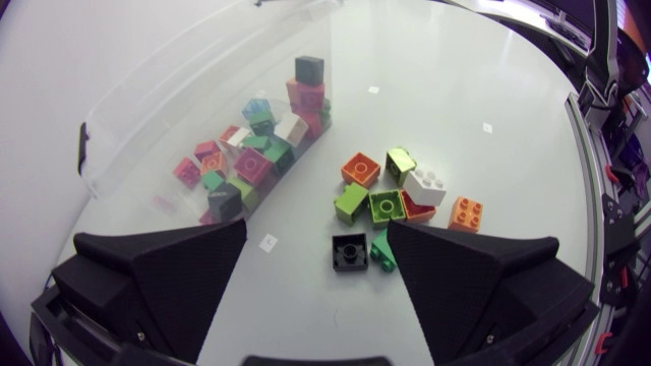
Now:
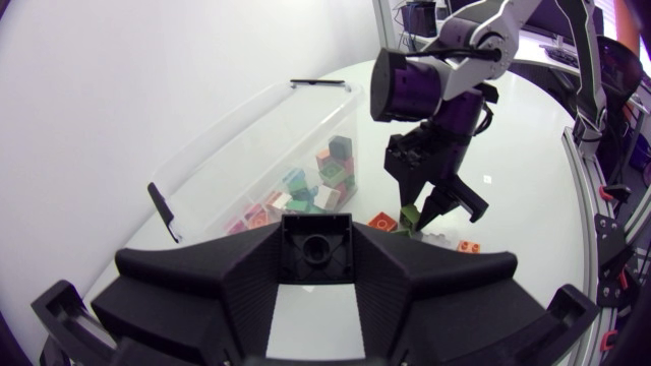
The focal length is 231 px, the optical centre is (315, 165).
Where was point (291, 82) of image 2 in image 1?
[256, 1]
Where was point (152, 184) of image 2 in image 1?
[84, 124]
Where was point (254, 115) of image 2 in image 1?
[211, 37]
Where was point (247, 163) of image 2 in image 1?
[200, 93]
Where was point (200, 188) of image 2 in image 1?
[144, 125]
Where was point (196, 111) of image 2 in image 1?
[158, 47]
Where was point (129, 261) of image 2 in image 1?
on the gripper
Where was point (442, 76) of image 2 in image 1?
out of view
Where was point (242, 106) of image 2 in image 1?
[196, 27]
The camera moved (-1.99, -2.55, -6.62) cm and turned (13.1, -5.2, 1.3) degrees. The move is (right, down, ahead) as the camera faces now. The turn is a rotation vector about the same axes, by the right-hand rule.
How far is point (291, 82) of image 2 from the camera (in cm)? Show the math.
In image 1: (256, 1)
Lens distortion: too large to triangulate
Estimated depth ≈ 36.9 cm
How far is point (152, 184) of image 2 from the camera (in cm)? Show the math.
In image 1: (84, 124)
Lens distortion: too large to triangulate
Estimated depth ≈ 23.3 cm
